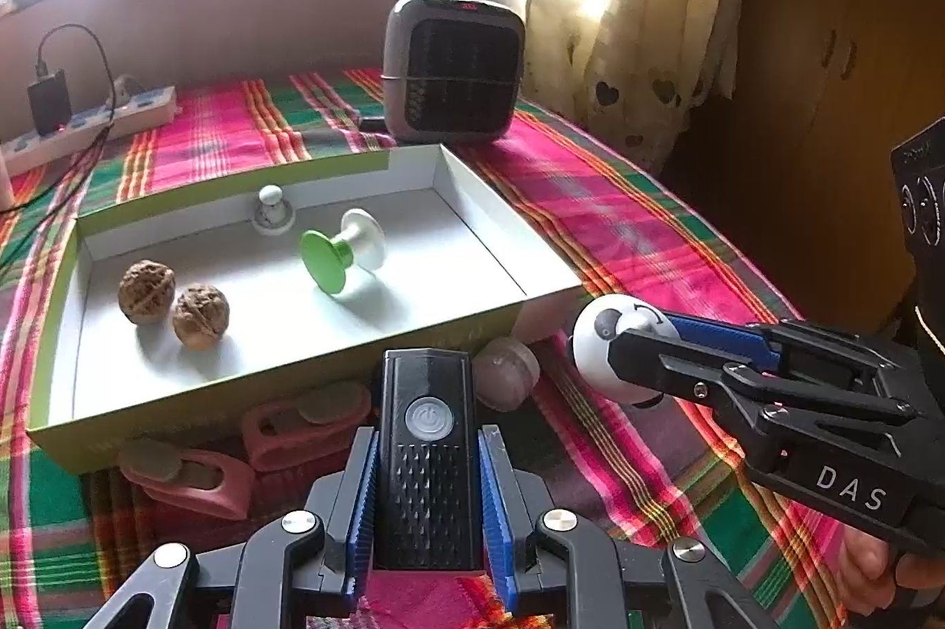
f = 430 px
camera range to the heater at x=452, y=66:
29.5 cm
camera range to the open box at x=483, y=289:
22.7 cm
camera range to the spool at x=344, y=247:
19.9 cm
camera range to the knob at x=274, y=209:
22.0 cm
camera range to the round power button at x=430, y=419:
11.3 cm
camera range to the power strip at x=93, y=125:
30.6 cm
